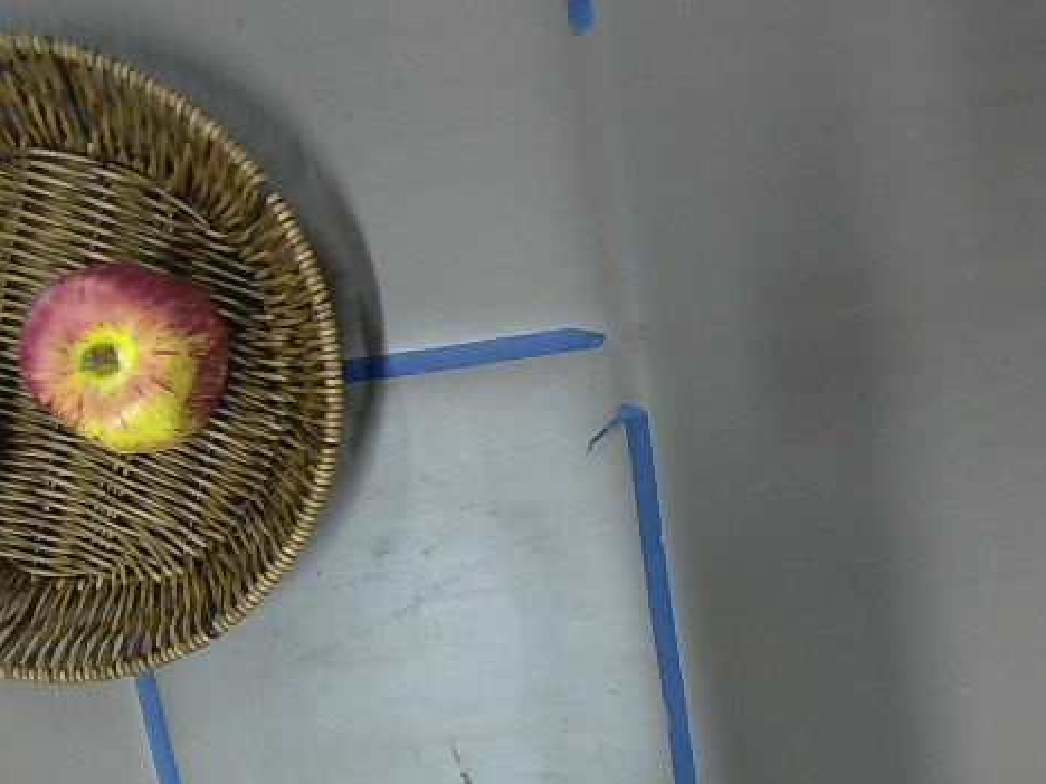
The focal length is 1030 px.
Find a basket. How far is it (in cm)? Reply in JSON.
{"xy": [90, 563], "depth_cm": 44.8}
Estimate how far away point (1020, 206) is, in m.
0.427
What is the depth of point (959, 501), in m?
0.451
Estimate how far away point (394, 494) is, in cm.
44.7
